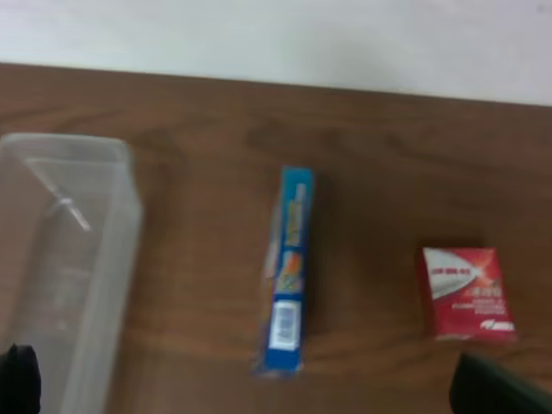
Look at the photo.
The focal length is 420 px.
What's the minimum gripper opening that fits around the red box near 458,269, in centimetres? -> about 7 cm
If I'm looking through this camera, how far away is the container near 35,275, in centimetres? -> about 44 cm
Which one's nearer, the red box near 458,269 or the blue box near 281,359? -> the blue box
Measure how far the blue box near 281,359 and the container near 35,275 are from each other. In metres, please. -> about 0.29 m
